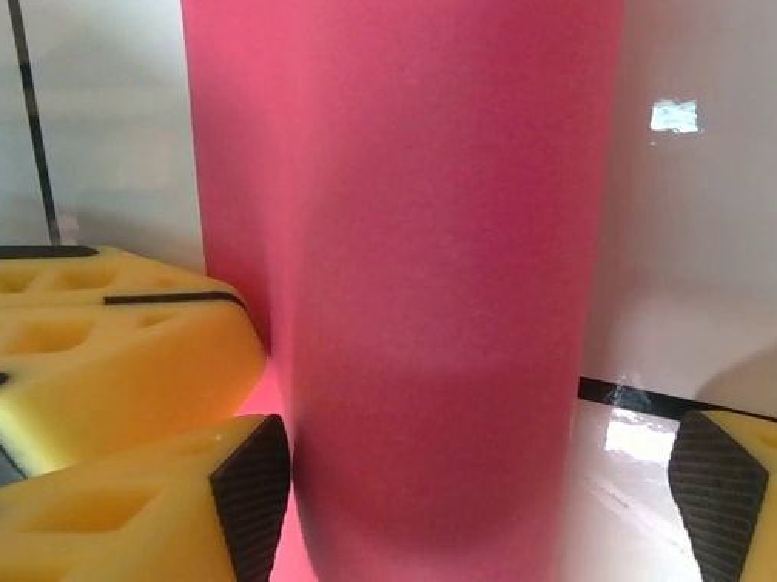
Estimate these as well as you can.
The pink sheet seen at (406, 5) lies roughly 6.4 cm from the fingertips.
